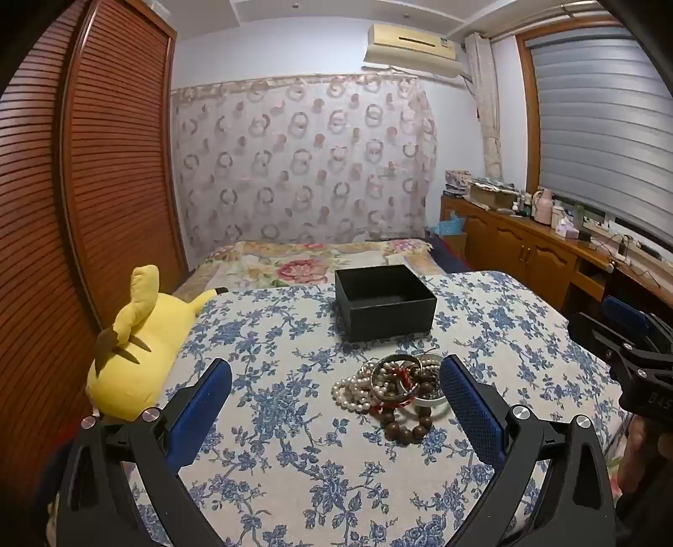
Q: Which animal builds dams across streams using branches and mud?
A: The beaver.
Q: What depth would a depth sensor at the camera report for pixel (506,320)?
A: About 0.382 metres
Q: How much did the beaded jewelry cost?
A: Can't tell from the photo.
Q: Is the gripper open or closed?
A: It's open.
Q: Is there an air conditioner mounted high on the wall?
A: Yes, there is.
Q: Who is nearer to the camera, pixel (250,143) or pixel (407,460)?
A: Pixel (407,460)
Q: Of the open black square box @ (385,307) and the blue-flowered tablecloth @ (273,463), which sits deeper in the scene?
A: The open black square box
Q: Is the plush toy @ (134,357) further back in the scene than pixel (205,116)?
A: No
